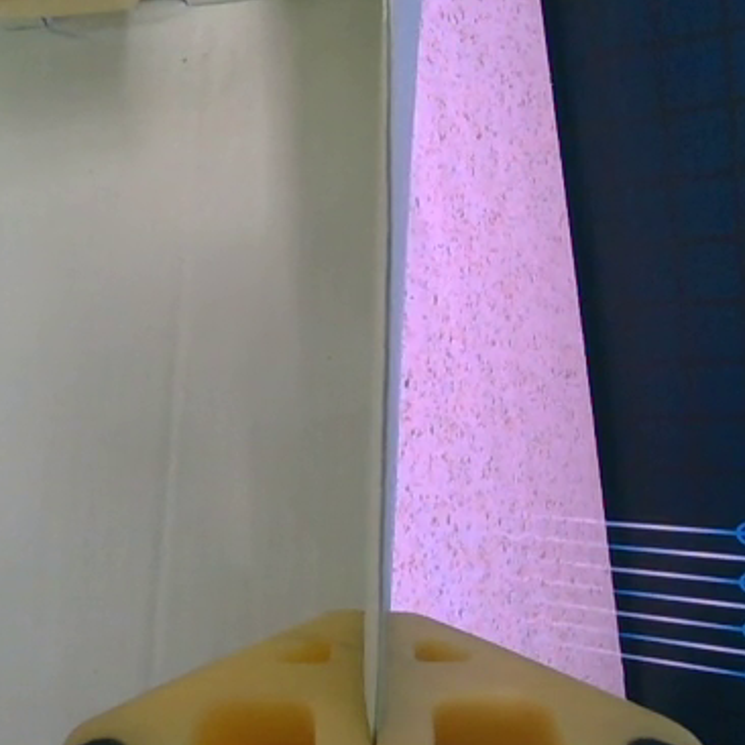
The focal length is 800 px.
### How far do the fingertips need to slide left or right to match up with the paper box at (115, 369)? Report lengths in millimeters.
left 46 mm

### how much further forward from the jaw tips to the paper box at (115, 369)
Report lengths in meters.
0.059 m

